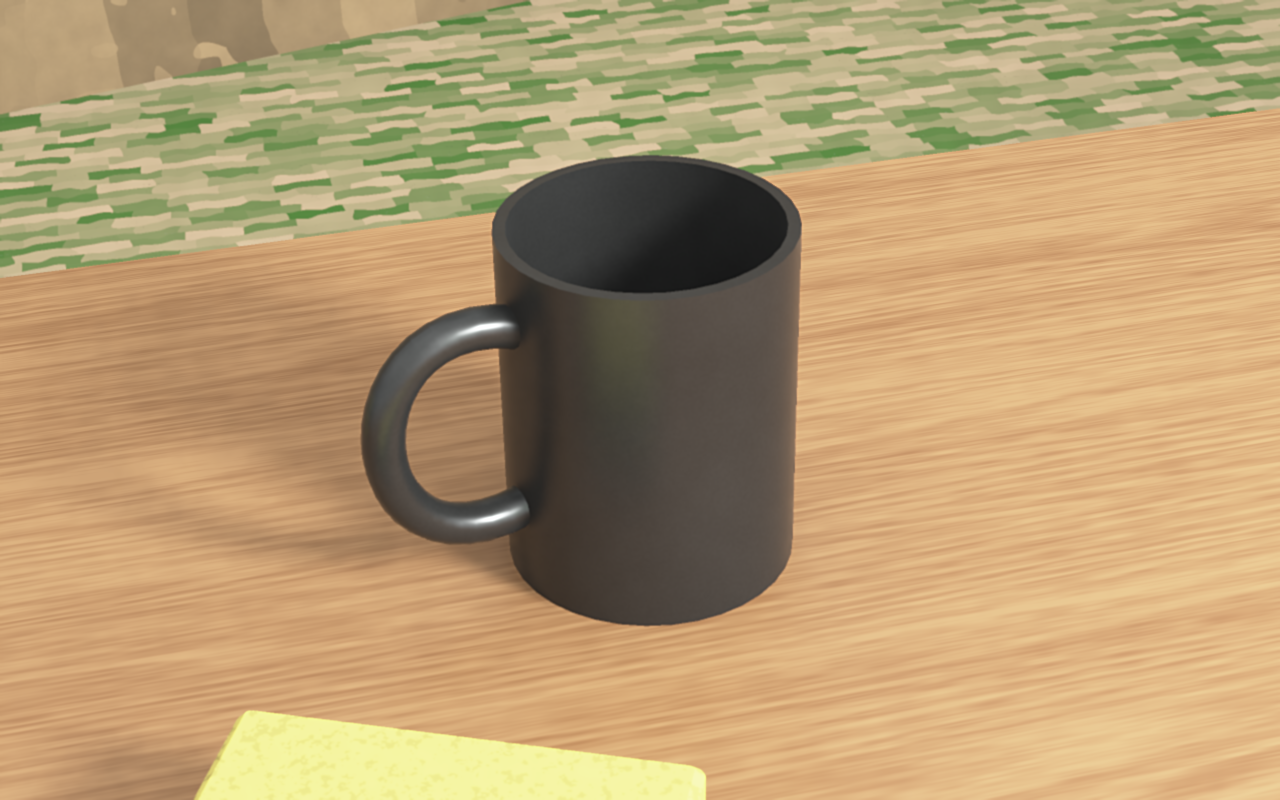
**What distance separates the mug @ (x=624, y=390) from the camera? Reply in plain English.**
Roughly 46.2 centimeters from the viewpoint.

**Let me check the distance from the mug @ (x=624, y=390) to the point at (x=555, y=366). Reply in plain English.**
About 1.6 centimeters, straight-line.

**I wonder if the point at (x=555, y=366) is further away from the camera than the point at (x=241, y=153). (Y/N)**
N

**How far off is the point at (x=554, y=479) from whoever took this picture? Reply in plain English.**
48.3 centimeters.

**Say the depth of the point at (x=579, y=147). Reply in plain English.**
It's roughly 252.7 centimeters from the lens.

